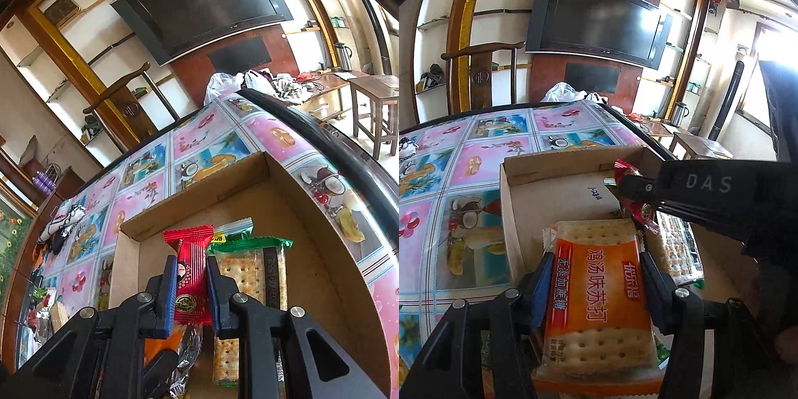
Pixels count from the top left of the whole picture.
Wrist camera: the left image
Am I right that the green-edged cracker packet near x=253, y=273 is closer to the camera than the box near x=299, y=210, or not? (yes/no)
yes
Give me the depth of the red snack packet near x=191, y=276.
10.7 cm
For this image, determine the depth of the point at x=192, y=260.
11.5 cm
Which of the point at x=174, y=278 or the point at x=200, y=71 is the shorter distance from the camera?
the point at x=174, y=278
how far away is the point at x=259, y=183 from the camera in this shot
21.3 cm
The point at x=182, y=120 closer than 24 cm to the lens? (yes/no)
no
Is the point at x=167, y=301 nearer to the camera than the point at x=247, y=133, or the other way round?
the point at x=167, y=301
